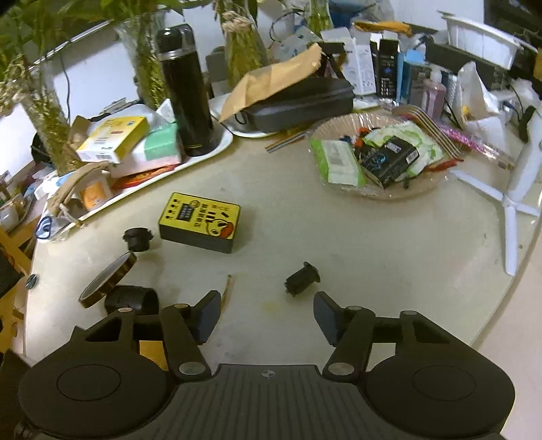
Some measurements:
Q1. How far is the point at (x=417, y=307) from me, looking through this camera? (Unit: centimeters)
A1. 21.6 centimeters

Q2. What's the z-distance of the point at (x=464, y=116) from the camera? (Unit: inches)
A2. 14.1 inches

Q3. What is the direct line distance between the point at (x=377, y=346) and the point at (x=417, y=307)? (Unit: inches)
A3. 2.4 inches

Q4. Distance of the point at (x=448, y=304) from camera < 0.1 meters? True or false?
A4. False

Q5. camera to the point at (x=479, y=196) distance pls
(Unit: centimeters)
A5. 29.8 centimeters

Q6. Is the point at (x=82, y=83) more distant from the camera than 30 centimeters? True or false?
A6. True

